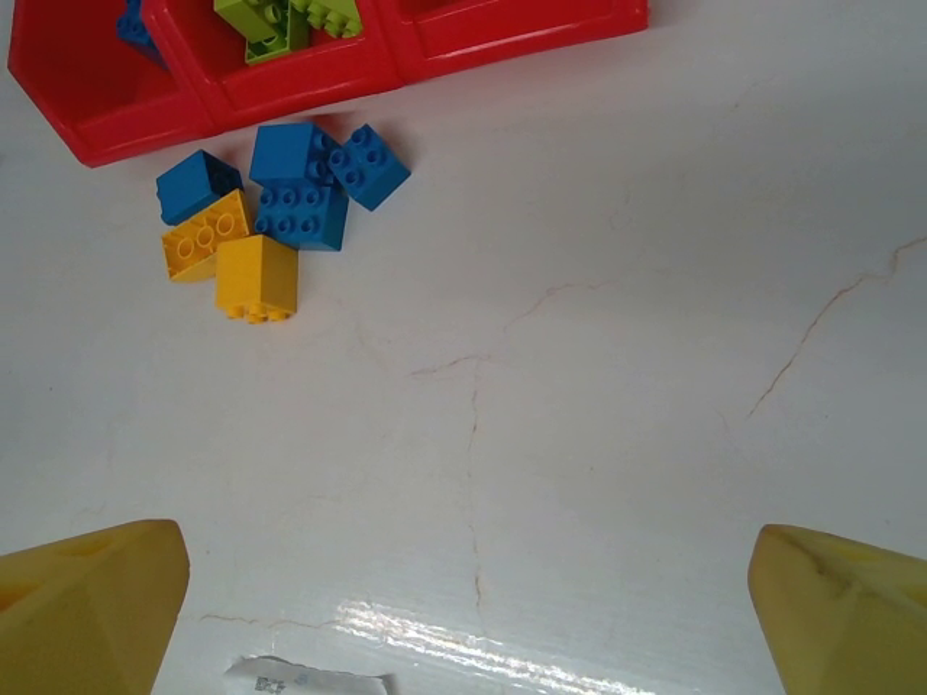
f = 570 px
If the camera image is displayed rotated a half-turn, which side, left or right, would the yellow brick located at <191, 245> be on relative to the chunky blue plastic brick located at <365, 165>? right
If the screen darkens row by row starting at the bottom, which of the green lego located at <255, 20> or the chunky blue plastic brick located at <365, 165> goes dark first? the chunky blue plastic brick
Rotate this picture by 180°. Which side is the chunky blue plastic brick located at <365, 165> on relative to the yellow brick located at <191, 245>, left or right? left
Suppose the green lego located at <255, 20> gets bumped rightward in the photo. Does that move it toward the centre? yes
